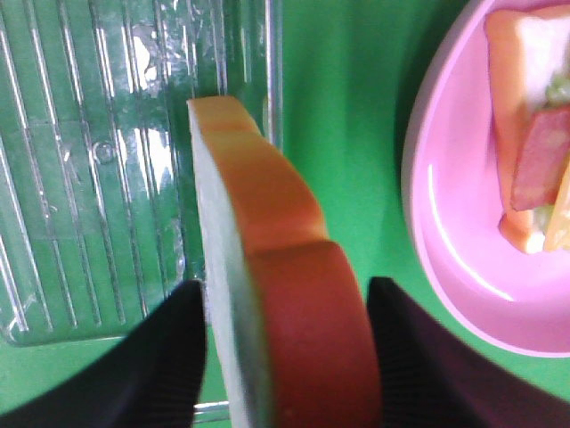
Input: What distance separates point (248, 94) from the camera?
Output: About 7.1 inches
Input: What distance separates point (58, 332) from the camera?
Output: About 8.3 inches
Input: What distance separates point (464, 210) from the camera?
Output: About 8.3 inches
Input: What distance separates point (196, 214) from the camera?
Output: About 7.7 inches
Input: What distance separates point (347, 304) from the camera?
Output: About 2.9 inches
